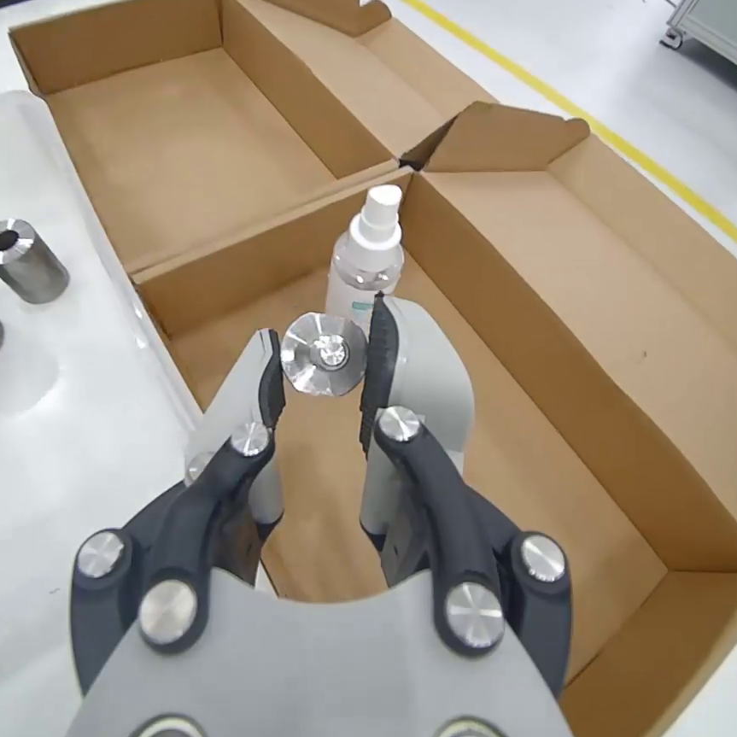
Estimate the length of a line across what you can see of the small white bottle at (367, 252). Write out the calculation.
True size ~ 3.7 cm
Endpoints: (339, 238), (401, 269)
Size in pixels = sqrt((401 - 339)**2 + (269 - 238)**2) = 69 px
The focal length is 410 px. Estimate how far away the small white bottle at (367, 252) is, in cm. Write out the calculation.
Depth = focal length * true size / size in pixels = 410 * 3.7 / 69 = 22.0 cm
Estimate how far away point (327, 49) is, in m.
0.417
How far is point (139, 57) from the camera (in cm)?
42.6
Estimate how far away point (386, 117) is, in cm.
35.3
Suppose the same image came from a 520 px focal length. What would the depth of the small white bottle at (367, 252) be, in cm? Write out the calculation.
Depth = focal length * true size / size in pixels = 520 * 3.7 / 69 = 27.9 cm
